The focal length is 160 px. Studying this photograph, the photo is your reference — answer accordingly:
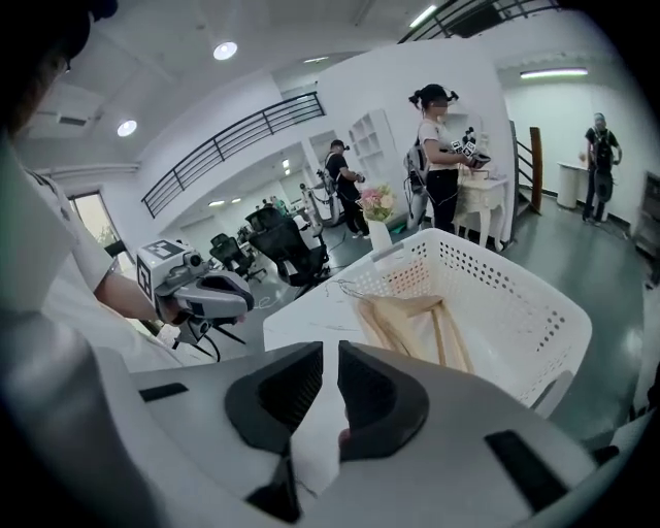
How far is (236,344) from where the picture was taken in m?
1.670

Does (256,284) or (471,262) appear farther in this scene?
(256,284)

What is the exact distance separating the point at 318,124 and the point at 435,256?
191.74 inches

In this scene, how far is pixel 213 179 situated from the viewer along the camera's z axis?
3329 mm

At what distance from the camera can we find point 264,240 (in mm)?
1280

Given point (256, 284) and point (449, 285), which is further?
point (256, 284)

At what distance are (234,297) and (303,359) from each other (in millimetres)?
130

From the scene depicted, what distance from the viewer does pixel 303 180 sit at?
4.481 metres

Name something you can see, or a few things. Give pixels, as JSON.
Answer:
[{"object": "white perforated basket", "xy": [516, 300]}]

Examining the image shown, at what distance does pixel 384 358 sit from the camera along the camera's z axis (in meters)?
0.079

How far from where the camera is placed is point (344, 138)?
304.2 centimetres

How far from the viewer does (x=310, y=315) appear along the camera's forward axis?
570 mm

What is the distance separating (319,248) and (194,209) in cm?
481.1

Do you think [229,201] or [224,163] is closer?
[224,163]

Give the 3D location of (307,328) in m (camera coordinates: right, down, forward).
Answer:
(-0.084, 0.219, 0.523)

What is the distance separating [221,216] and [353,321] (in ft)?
18.242

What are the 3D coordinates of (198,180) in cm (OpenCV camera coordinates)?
(-368.5, -235.9, 320.9)

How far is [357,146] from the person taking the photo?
2579 millimetres
